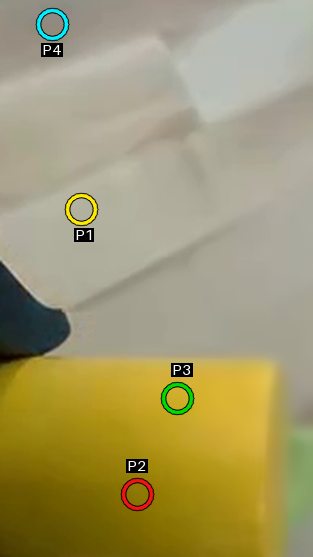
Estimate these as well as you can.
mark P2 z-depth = 77 millimetres
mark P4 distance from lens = 293 millimetres
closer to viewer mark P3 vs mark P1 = Mark P3
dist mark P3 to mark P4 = 244 millimetres
